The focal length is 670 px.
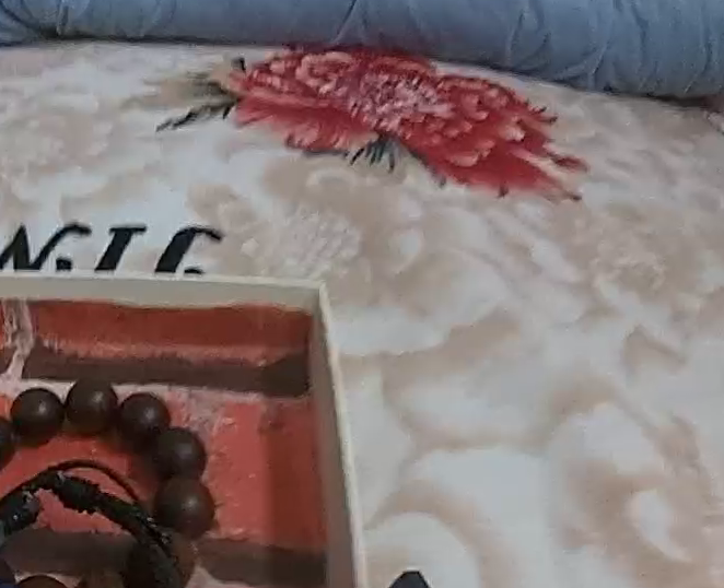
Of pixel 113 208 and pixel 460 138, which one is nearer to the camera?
pixel 113 208

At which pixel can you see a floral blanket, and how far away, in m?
(688, 451), 0.253 m

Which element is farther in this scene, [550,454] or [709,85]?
[709,85]

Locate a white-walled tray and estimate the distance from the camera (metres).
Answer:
(345, 516), 0.180 metres

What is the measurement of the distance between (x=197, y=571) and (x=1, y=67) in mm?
499

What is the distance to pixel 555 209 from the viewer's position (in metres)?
0.397

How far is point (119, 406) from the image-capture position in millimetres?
213

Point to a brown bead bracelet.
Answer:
(78,412)

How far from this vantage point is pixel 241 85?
0.501 meters

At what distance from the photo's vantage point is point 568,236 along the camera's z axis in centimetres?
37.2

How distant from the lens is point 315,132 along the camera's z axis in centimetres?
43.0

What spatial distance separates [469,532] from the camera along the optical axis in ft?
0.684

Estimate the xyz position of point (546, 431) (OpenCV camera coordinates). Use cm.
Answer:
(7.1, 4.9, 24.7)

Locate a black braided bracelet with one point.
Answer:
(86, 573)

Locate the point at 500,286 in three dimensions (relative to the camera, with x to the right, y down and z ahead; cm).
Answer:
(6.5, -0.5, 31.2)

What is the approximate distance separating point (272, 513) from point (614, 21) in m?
0.579

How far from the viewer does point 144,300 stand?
247 mm

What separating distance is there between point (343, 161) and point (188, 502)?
25.4 cm

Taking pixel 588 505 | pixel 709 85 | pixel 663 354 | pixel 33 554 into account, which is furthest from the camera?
pixel 709 85

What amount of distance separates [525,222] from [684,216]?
152mm

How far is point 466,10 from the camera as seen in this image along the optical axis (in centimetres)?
57.3
